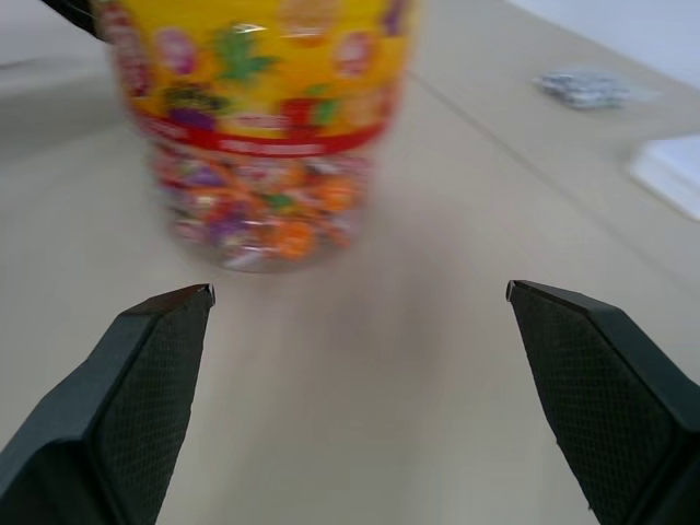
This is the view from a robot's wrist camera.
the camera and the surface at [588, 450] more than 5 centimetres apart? Yes.
